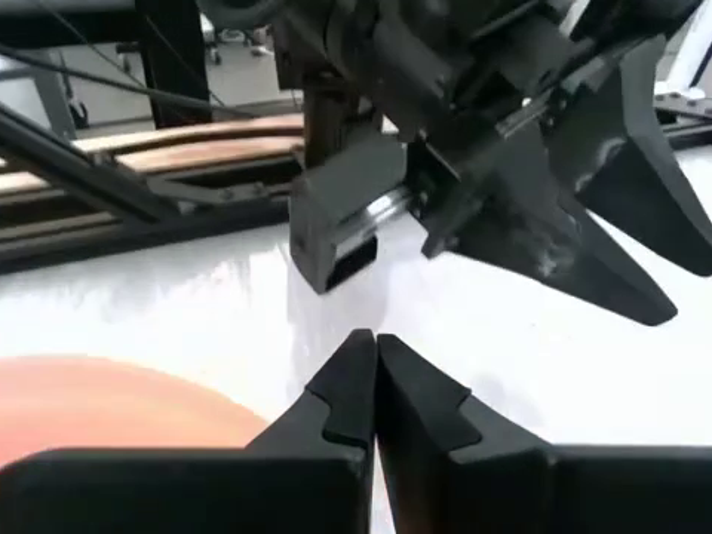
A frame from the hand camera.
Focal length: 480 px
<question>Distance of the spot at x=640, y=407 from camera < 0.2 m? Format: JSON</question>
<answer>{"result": false}</answer>
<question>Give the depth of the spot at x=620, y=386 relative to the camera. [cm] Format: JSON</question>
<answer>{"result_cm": 26.2}</answer>
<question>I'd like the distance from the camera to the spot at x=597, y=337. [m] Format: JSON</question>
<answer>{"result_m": 0.290}</answer>
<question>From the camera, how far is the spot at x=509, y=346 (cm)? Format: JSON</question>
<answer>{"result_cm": 27.9}</answer>
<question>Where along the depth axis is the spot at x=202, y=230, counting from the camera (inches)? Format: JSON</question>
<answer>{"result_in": 12.5}</answer>
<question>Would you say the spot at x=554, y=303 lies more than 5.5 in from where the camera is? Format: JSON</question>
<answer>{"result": true}</answer>
